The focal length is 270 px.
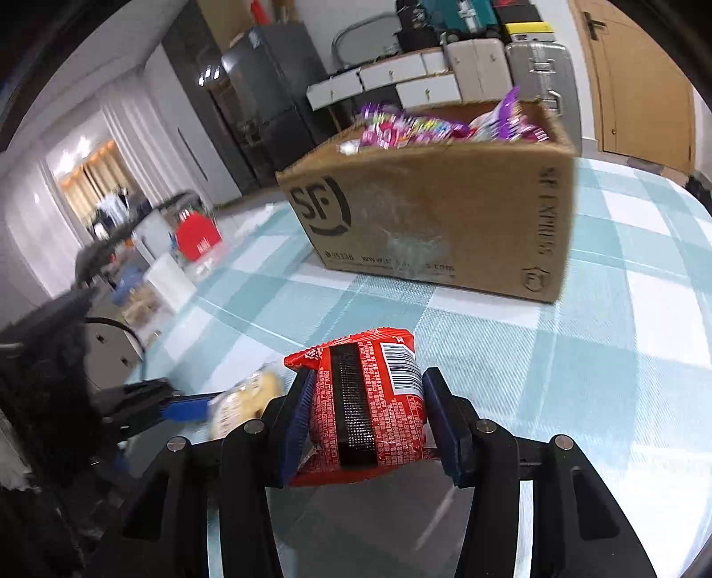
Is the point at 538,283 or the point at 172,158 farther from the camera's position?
the point at 172,158

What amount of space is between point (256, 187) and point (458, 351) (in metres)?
3.014

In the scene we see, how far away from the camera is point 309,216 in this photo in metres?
0.207

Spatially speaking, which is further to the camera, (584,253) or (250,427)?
(584,253)

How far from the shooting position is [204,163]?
2.477 meters

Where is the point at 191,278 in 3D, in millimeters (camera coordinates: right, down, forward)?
(-495, -79, 643)

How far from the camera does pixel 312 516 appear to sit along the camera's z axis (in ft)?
0.374

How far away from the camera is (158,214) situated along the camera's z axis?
735mm

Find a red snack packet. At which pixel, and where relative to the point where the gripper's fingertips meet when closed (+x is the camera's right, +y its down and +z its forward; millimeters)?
[369,408], offset (-1, -4, -45)

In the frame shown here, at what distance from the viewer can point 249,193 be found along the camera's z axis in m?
2.675

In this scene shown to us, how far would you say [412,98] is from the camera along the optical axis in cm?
126.0

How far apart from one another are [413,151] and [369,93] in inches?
71.88

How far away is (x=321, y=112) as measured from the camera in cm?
168.6

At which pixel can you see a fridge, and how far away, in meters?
(266, 89), 1.506 meters

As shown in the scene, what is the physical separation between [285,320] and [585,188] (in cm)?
36.2

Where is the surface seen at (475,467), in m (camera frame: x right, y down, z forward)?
(0.026, 0.039, 0.055)

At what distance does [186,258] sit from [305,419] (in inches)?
35.03

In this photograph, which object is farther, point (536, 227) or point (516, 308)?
point (516, 308)

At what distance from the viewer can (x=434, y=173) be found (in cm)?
12.5
